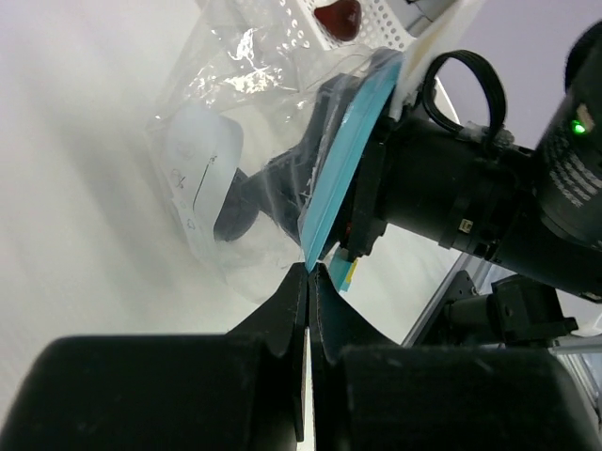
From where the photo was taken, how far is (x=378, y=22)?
1.705ft

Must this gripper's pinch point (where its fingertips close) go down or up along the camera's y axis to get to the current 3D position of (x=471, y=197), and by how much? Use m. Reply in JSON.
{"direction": "up", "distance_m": 0.032}

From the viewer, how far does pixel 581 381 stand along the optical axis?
0.774 metres

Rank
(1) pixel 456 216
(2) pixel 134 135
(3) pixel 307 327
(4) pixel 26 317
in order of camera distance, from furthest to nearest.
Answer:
(2) pixel 134 135 → (4) pixel 26 317 → (1) pixel 456 216 → (3) pixel 307 327

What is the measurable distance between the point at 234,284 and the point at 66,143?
15.3 cm

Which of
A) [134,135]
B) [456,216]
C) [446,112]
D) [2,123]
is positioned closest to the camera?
[456,216]

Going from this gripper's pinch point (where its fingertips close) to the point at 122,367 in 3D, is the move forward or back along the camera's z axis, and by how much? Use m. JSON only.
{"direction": "back", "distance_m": 0.116}

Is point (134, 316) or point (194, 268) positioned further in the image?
point (194, 268)

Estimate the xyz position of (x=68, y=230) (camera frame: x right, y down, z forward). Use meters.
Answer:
(-0.152, 0.003, 0.232)

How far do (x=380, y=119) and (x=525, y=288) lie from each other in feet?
1.151

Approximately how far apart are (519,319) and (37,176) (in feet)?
1.518

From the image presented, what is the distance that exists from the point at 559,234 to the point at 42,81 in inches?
12.38

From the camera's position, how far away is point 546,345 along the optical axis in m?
0.390

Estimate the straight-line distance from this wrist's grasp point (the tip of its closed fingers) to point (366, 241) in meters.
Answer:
0.052

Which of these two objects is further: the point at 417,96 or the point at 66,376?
the point at 417,96

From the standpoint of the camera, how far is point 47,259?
22.1 cm

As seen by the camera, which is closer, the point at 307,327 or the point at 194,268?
the point at 307,327

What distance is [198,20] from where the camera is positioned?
0.353 metres

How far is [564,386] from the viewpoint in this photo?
0.102 feet

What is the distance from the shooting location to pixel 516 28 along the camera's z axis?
57.8 cm

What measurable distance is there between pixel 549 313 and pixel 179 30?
18.46 inches

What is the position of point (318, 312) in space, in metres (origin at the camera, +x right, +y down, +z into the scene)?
(0.003, 0.022, 0.093)

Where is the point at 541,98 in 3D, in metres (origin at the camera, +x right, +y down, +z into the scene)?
(0.386, -0.210, 0.596)

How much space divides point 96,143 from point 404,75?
222 mm

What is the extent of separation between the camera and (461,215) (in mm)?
163

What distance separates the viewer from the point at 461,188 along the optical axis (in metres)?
0.161

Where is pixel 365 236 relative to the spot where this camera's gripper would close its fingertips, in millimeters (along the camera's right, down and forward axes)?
(29, -14, 38)
